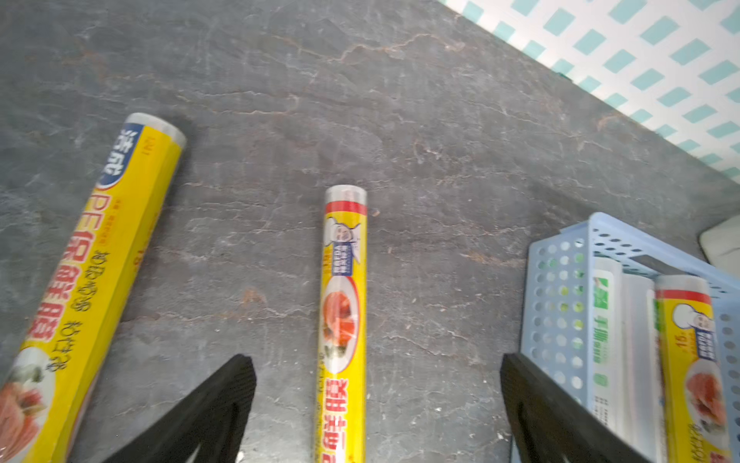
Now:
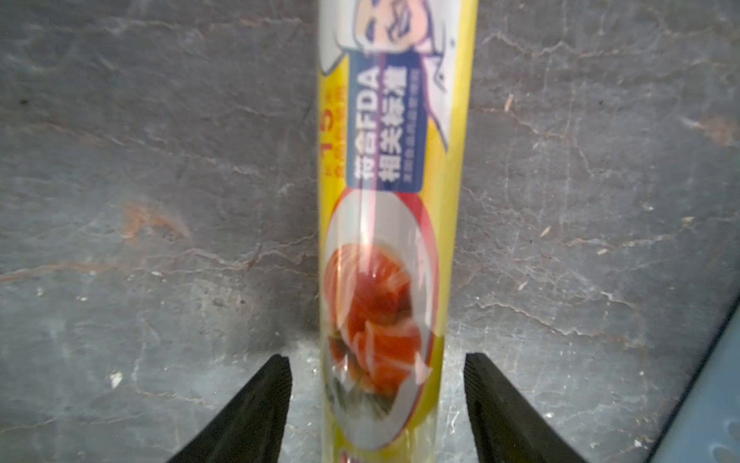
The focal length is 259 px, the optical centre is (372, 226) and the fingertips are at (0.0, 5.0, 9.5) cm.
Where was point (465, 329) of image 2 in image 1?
[383, 350]
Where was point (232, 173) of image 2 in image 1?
[286, 277]
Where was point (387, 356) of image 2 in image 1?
[343, 330]
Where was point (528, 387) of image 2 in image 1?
[422, 388]
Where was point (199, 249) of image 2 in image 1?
[269, 308]
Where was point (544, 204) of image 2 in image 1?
[411, 288]
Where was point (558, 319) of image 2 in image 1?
[430, 345]
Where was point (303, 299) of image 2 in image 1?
[309, 332]
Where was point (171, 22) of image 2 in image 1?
[275, 229]
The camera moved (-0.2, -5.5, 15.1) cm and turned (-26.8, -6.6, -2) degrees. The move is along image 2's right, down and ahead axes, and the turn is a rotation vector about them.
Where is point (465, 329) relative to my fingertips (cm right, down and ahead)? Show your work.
In image 1: (383, 350)
Lens distortion: small, but non-square pixels can throw off triangulation
Depth ≈ 11.7 cm
Right of the camera ≈ 4.2 cm
Down from the camera ≈ 4.4 cm
Offset = (right, down, depth) − fingertips = (4.2, 4.4, 11.7) − (0.0, 5.0, 9.5) = (4.2, -0.6, 2.2) cm
Between the fingers? no
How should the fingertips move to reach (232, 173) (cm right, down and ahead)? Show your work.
In image 1: (286, 277)
Lens distortion: small
Without the rotation = (286, 277) rotated by (26.8, 6.6, 2) degrees = (318, 151)
Parallax in x = 318 − 232 = 86 px
Pixels from centre = 318 − 372 = -54 px
Depth = (focal length × move right − pixels from centre × move ahead) / parallax = (259 × (-0.2) − (-54) × 15.1) / 86 = (-51.8 − (-815.4)) / 86 = 763.6 / 86 = 8.9 cm
Right of the camera = (x − centre x) × depth / focal length = (232 − 372) × 8.9 / 259 = -4.8 cm
Down from the camera = (y − centre y) × depth / focal length = (173 − 226) × 8.9 / 259 = -1.8 cm
Offset = (right, down, depth) − fingertips = (-4.8, -1.8, 8.9) − (0.0, 5.0, 9.5) = (-4.8, -6.8, -0.6) cm
Between the fingers? no
